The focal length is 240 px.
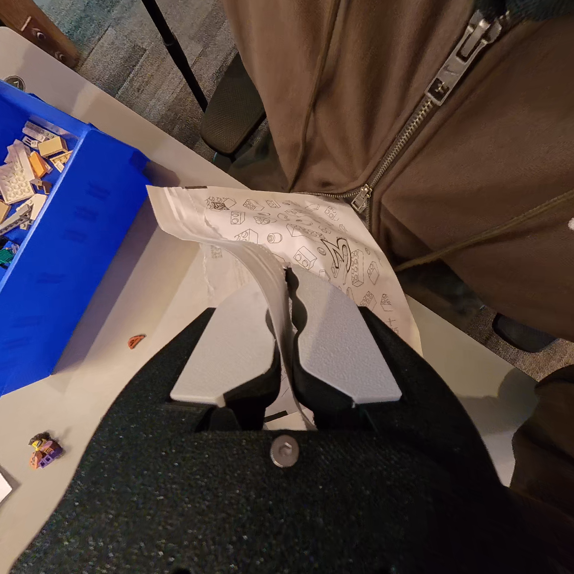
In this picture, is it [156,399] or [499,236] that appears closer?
[156,399]

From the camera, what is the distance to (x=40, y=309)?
0.231 meters

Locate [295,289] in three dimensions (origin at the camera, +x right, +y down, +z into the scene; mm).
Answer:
(4, 1, 109)

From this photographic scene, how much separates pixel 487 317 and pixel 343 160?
1.161m

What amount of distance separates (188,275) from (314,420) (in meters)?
0.205

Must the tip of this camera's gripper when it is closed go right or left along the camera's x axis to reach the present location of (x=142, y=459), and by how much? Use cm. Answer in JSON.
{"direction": "left", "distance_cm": 3.0}

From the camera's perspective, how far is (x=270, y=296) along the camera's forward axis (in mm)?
97

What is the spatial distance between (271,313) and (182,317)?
227mm

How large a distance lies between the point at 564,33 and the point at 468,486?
0.459ft

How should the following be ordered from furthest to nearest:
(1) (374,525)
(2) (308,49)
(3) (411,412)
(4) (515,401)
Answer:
(4) (515,401) → (2) (308,49) → (3) (411,412) → (1) (374,525)

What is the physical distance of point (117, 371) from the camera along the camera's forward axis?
286 mm

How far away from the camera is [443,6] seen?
0.099 m

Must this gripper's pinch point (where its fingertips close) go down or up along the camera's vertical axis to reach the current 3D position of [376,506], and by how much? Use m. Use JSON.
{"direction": "down", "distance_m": 0.048}

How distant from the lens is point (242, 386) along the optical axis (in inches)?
2.60

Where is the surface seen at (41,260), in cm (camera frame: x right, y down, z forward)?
(-21.3, -2.3, 20.9)

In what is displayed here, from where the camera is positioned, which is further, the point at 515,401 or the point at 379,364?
the point at 515,401

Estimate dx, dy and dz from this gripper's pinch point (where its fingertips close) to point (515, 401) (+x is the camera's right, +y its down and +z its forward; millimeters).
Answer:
(239, 129, 107)

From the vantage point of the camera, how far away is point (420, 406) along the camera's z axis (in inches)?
2.43

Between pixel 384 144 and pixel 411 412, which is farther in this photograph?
pixel 384 144

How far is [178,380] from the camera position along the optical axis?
6.8 centimetres

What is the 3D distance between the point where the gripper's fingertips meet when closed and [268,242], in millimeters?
34

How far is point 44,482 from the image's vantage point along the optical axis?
28.6 cm

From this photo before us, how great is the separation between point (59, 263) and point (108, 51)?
1.727 m

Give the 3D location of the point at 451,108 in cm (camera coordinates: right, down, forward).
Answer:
(8.1, -8.8, 11.9)

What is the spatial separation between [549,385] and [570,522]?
105 millimetres

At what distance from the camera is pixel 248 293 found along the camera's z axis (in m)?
0.103

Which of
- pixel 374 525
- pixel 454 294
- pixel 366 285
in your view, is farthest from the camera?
pixel 454 294
